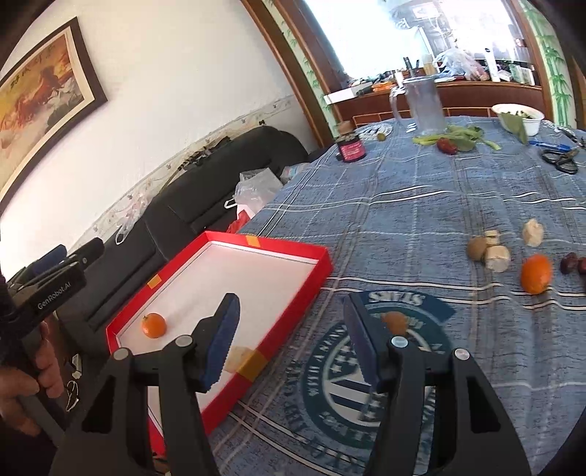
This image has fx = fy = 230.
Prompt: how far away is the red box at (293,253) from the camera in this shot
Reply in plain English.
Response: It's roughly 0.272 metres from the lens.

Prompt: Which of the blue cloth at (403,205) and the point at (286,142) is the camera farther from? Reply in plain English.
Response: The point at (286,142), by depth.

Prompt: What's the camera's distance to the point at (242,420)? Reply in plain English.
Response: I'd estimate 0.139 metres.

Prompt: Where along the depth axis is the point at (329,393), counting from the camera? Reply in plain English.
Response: 0.138 metres.

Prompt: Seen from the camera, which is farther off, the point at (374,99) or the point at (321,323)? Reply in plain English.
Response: Probably the point at (374,99).

